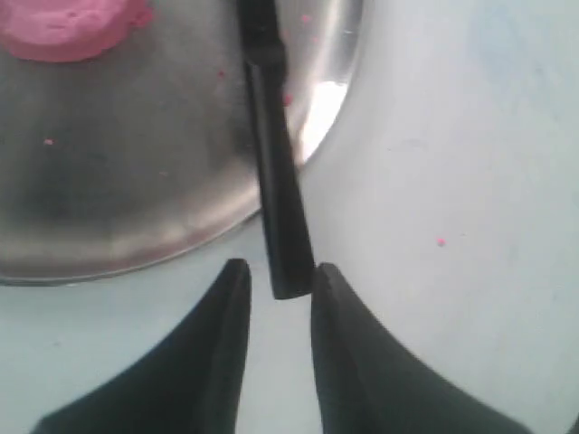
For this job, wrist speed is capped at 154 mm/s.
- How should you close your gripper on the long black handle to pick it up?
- Across its narrow width
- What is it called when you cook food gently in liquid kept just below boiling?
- Simmering
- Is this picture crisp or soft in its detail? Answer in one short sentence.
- The picture is soft and somewhat blurry.
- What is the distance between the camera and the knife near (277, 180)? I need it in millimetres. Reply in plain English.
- 211 millimetres, roughly.
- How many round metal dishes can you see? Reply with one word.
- One
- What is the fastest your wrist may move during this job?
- 154 mm/s
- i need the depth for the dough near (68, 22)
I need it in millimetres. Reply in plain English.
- I'd estimate 166 millimetres.
